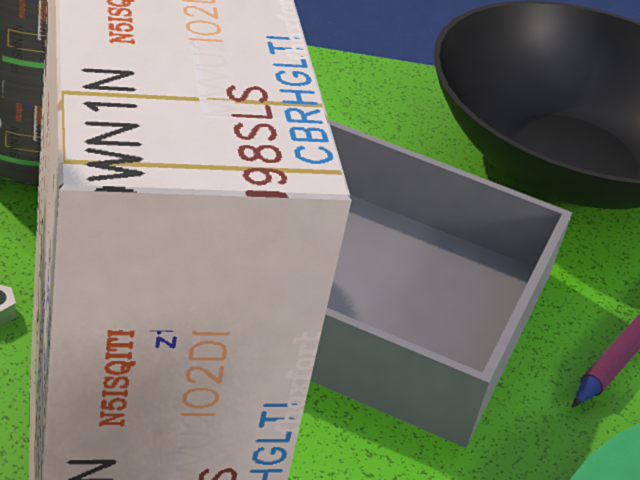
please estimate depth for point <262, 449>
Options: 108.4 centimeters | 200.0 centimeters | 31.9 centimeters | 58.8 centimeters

31.9 centimeters

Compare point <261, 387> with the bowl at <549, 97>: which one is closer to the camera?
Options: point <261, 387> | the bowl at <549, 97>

point <261, 387>

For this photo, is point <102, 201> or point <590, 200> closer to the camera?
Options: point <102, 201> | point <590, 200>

point <102, 201>

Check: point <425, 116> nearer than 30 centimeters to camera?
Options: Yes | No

No

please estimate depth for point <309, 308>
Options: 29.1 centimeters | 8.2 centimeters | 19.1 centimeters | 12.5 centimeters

29.1 centimeters

